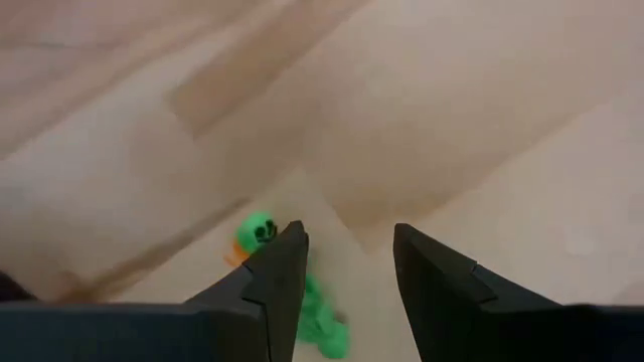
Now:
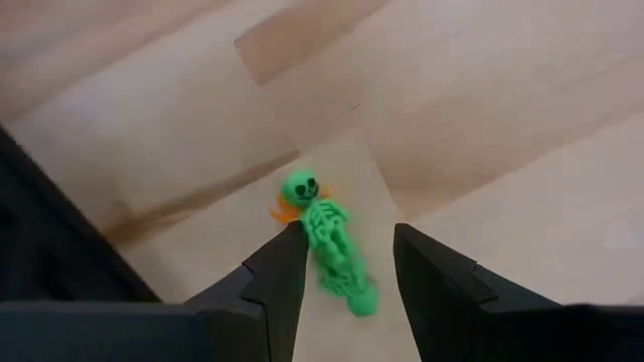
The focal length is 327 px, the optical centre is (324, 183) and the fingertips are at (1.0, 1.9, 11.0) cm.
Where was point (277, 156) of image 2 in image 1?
[227, 204]
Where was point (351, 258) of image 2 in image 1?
[316, 301]
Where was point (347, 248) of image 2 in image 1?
[313, 290]
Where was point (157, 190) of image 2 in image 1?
[105, 255]
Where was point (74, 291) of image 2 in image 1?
out of view
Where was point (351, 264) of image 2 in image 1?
[315, 310]
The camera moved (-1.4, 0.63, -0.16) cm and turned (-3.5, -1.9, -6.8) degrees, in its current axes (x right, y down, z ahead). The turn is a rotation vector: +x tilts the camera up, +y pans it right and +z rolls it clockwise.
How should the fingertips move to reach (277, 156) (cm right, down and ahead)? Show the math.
Match in image 1: (227, 204)
Lens distortion: small
Corrected for the turn = (227, 204) rotated by (3.5, 1.9, 6.8) degrees = (238, 173)
Disparity in x = 238 − 277 = -39 px
Pixels from centre = 238 − 324 = -86 px
Depth = (focal length × move right − pixels from centre × move ahead) ÷ disparity = (327 × (-1.4) − (-86) × (-0.16)) ÷ (-39) = (-457.8 − 13.76) ÷ (-39) = -471.56 ÷ (-39) = 12.1 cm
Right of the camera = (x − centre x) × depth ÷ focal length = (277 − 324) × 12.1 ÷ 327 = -1.7 cm
Down from the camera = (y − centre y) × depth ÷ focal length = (156 − 183) × 12.1 ÷ 327 = -1.0 cm
From the fingertips = (right, down, depth) − fingertips = (-1.7, -1.0, 12.1) − (1.0, 1.9, 11.0) = (-2.7, -2.9, 1.1) cm
Would the fingertips close on that exact spot? no
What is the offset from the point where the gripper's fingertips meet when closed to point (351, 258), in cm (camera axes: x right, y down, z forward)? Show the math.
Match in image 1: (316, 301)
Lens distortion: small
Corrected for the turn = (316, 301) rotated by (3.5, 1.9, 6.8) degrees = (314, 278)
Disparity in x = 314 − 351 = -37 px
Pixels from centre = 314 − 324 = -10 px
Depth = (focal length × move right − pixels from centre × move ahead) ÷ disparity = (327 × (-1.4) − (-10) × (-0.16)) ÷ (-37) = (-457.8 − 1.6) ÷ (-37) = -459.4 ÷ (-37) = 12.4 cm
Right of the camera = (x − centre x) × depth ÷ focal length = (351 − 324) × 12.4 ÷ 327 = 1.0 cm
Down from the camera = (y − centre y) × depth ÷ focal length = (258 − 183) × 12.4 ÷ 327 = 2.8 cm
From the fingertips = (right, down, depth) − fingertips = (1.0, 2.8, 12.4) − (1.0, 1.9, 11.0) = (0.0, 0.9, 1.4) cm
Would the fingertips close on that exact spot? maybe
